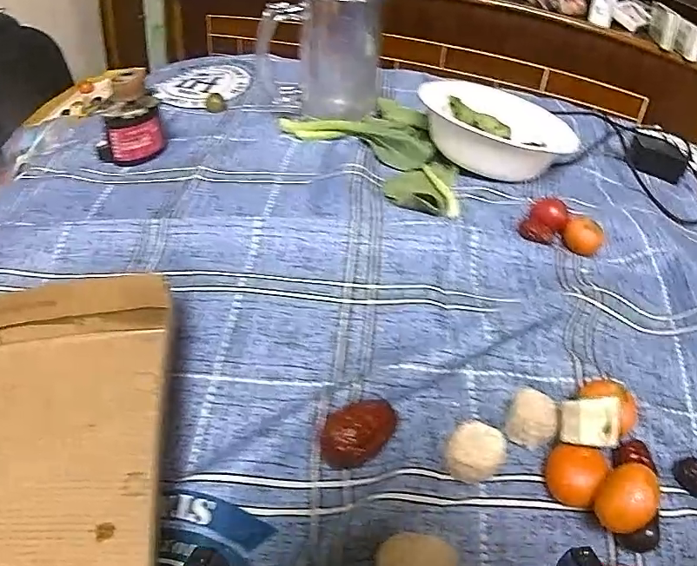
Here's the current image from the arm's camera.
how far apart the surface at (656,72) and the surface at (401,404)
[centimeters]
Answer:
92.3cm.
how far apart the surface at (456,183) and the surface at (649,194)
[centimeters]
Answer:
19.9cm.
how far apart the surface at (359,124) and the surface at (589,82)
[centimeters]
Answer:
64.5cm.
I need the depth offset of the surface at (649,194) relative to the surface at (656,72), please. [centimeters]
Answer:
-37.6cm.
